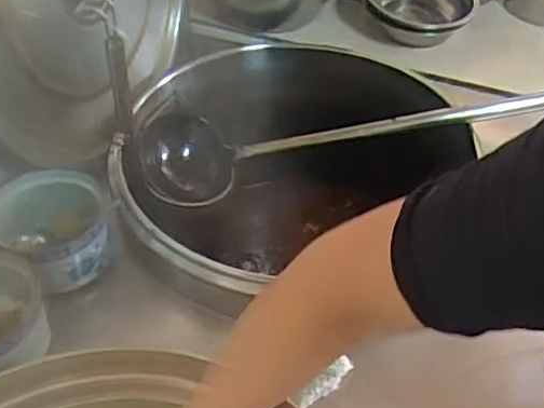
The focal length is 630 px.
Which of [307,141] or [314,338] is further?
[307,141]

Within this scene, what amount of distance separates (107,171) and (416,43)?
1.966ft

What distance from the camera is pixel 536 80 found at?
1.206m

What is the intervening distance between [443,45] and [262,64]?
1.220 feet

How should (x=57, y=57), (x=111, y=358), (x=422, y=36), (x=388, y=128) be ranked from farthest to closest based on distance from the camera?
(x=422, y=36) > (x=388, y=128) > (x=57, y=57) > (x=111, y=358)

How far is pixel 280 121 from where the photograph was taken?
999 millimetres

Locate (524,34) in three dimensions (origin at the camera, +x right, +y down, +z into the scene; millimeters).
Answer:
(501, -339, 1214)

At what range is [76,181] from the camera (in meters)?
0.737

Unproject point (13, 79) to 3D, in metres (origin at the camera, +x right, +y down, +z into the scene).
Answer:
(-0.266, -0.129, 0.677)

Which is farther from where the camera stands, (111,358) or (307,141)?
(307,141)

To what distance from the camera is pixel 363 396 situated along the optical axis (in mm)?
615

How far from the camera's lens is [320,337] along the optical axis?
1.490 feet

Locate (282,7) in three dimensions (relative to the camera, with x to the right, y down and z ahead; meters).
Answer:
(0.019, -0.341, 1.092)

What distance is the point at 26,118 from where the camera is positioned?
0.701 m

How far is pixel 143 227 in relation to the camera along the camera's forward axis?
708 millimetres

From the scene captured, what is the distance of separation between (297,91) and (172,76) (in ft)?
0.653

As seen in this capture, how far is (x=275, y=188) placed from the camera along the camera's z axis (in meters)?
1.139

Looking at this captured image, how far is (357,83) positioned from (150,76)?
0.311 meters

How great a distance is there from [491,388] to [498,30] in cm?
83.5

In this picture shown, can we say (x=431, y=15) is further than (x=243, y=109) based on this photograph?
Yes

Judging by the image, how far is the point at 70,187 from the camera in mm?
736

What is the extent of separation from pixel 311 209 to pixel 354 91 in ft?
0.804

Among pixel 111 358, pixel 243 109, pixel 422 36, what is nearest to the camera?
pixel 111 358
